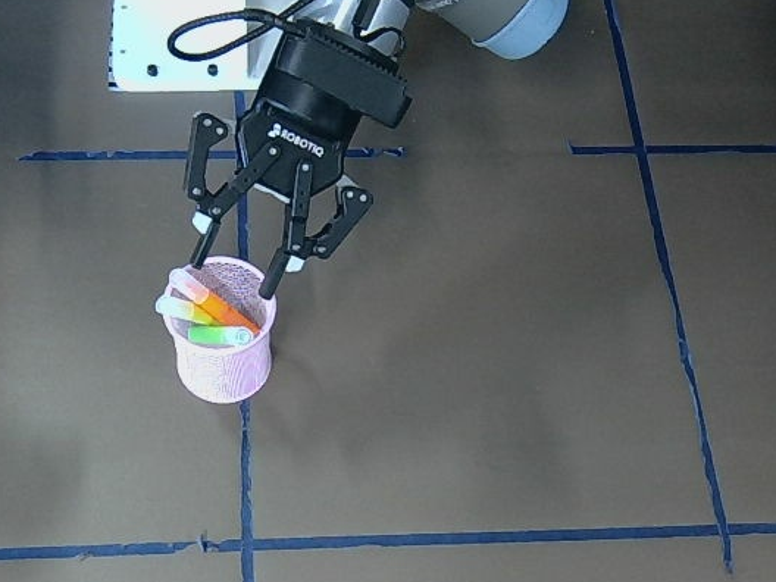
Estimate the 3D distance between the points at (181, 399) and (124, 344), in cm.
7.7
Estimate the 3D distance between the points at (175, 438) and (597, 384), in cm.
37.9
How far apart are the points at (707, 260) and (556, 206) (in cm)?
15.3
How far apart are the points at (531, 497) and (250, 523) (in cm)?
24.0
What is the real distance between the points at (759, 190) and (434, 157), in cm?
32.4
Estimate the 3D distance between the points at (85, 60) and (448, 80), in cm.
37.3
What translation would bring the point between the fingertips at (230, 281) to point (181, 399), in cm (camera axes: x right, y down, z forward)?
-5.4, 8.3, 13.8
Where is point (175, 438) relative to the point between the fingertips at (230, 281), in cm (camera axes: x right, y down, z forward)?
-5.8, 11.7, 12.8
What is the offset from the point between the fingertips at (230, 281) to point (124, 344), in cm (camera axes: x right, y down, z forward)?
-10.8, 3.4, 16.1
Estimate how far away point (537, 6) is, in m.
0.742
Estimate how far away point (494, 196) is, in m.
0.990
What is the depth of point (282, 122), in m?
0.710
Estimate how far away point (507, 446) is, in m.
0.883
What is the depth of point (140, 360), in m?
0.899
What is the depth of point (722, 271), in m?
0.967
